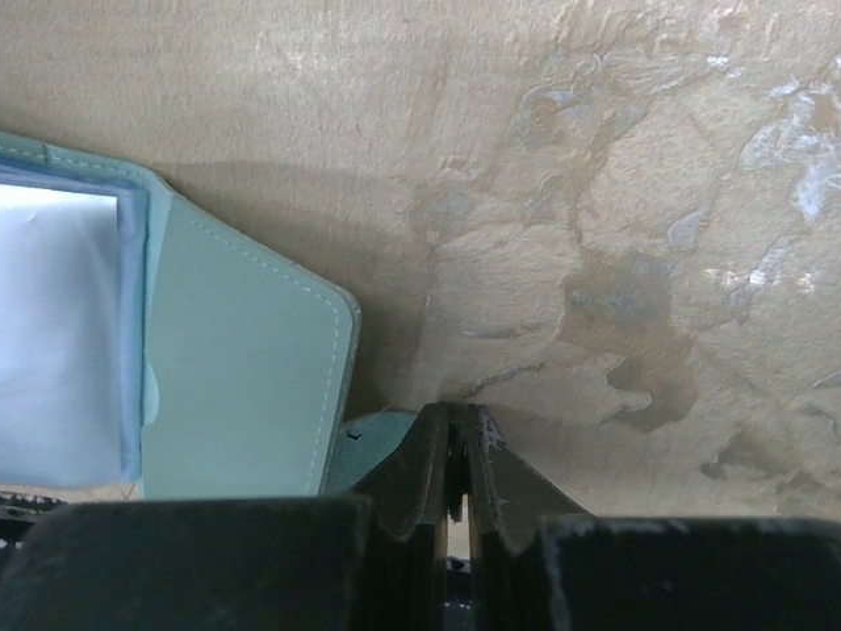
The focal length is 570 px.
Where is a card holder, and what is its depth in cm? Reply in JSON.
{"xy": [222, 360], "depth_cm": 13.6}
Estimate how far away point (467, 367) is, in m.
0.147
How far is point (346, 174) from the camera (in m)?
0.134
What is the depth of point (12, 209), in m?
0.131
